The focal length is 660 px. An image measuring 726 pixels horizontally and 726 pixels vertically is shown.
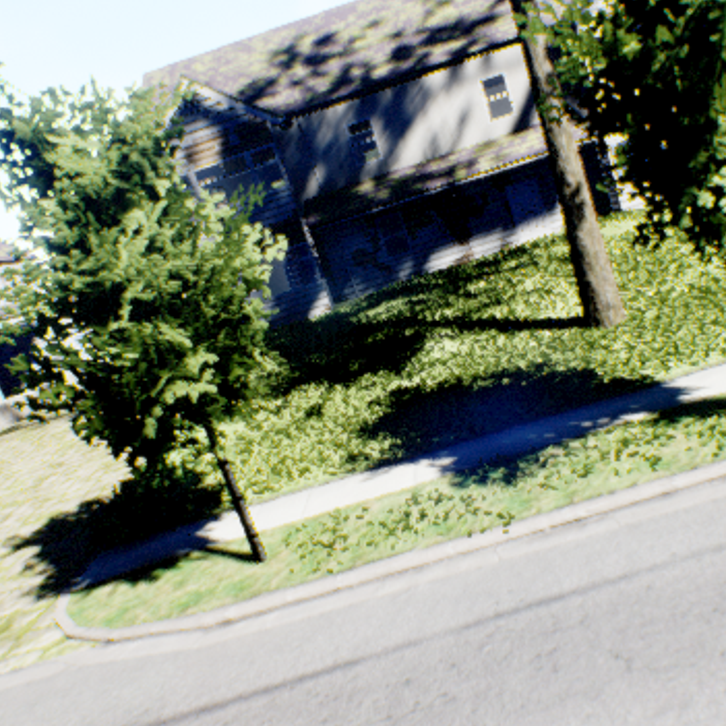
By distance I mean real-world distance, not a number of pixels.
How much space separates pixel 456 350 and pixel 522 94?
1279 cm

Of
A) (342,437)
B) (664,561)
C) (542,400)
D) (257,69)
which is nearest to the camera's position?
(664,561)

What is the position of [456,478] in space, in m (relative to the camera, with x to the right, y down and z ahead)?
(1.35, 1.63, 9.32)

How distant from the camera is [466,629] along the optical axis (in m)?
6.18

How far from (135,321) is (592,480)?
18.4ft

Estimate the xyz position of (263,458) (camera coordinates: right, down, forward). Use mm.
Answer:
(-1873, 1830, 13028)

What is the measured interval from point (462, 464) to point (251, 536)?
3.17 meters

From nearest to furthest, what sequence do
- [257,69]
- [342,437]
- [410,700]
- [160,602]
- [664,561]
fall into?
[410,700], [664,561], [160,602], [342,437], [257,69]

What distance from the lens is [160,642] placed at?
7.94 m

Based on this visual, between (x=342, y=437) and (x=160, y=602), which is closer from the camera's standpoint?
(x=160, y=602)

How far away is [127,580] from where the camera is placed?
9858 millimetres

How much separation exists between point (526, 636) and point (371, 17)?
2616 centimetres

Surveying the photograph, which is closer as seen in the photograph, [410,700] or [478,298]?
[410,700]

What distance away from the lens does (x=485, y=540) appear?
7.48m

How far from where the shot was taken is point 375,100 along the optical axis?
23.5 m

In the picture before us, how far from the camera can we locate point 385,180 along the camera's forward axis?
77.9ft

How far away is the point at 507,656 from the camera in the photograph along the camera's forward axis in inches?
222

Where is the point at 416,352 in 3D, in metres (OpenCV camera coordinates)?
(1.32, -0.26, 15.52)

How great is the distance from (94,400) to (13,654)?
13.3ft

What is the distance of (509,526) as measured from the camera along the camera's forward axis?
7.51 m

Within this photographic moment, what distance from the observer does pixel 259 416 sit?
15.3 meters

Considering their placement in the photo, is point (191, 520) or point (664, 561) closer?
point (664, 561)

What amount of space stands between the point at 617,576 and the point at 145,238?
6.13m
